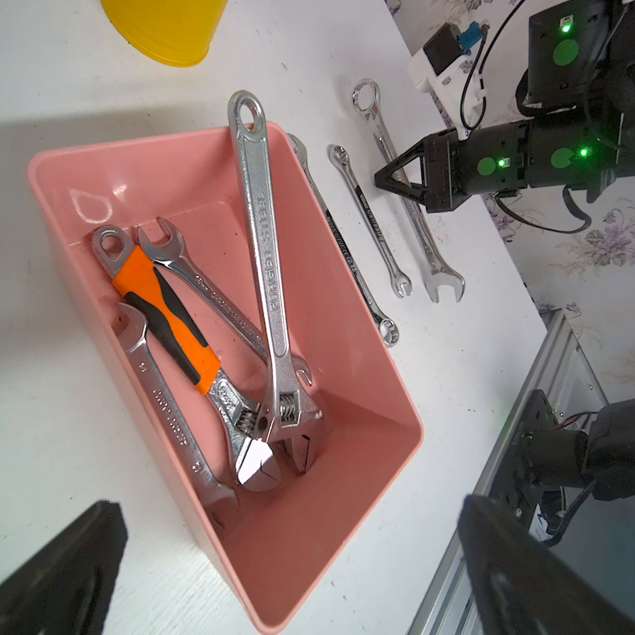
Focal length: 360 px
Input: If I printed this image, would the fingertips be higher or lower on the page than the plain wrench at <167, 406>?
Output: Lower.
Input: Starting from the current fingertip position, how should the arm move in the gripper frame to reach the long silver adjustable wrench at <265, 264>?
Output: Left: 0.020 m, up: 0.006 m and forward: 0.170 m.
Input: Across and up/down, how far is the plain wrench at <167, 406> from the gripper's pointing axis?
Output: Left: 0.083 m and down: 0.067 m.
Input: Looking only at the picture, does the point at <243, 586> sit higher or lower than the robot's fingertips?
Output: Lower.
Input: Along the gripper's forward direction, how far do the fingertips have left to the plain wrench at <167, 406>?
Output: 0.119 m.
